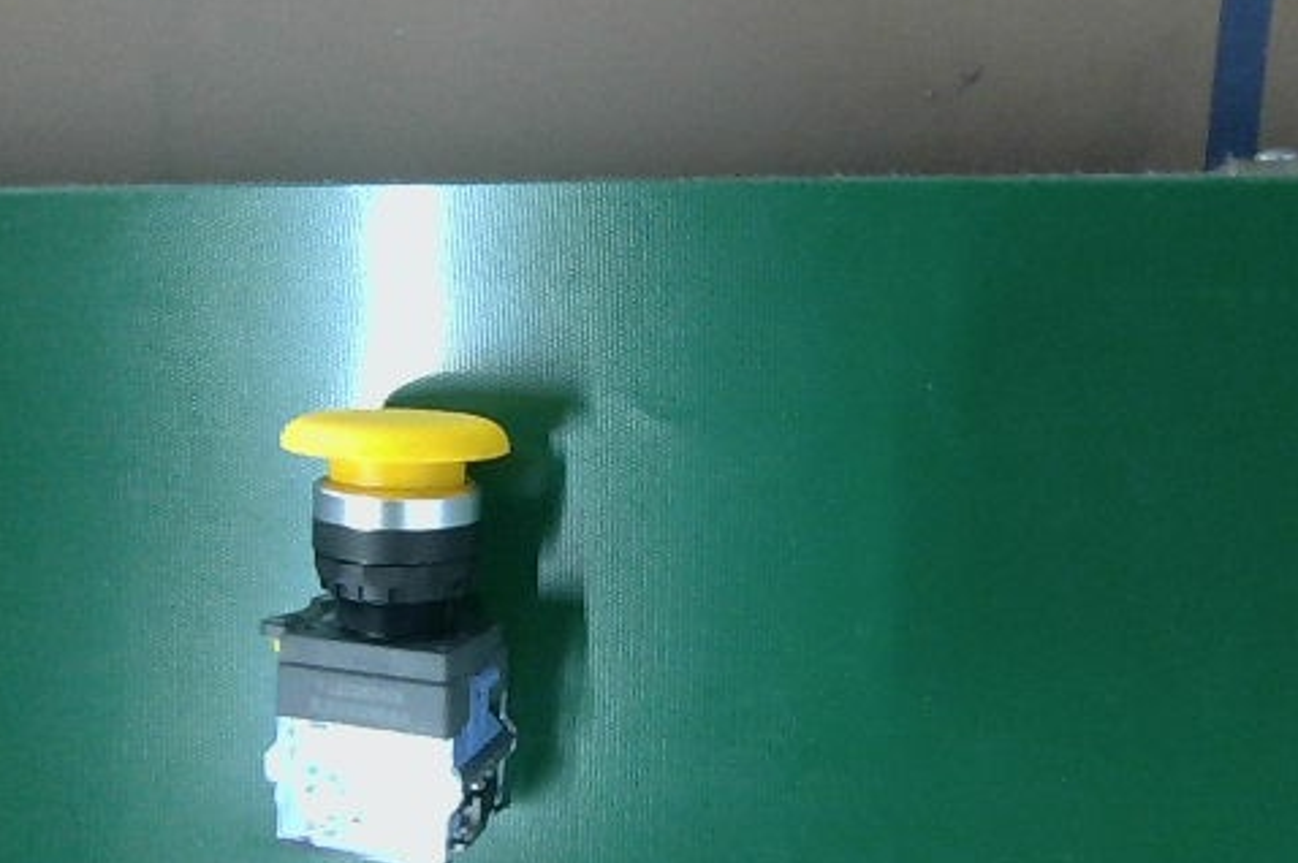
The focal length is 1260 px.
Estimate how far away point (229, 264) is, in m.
0.243
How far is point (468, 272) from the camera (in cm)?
23.4
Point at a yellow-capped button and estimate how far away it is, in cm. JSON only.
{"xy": [395, 451], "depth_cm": 21.3}
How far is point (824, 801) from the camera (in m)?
0.231
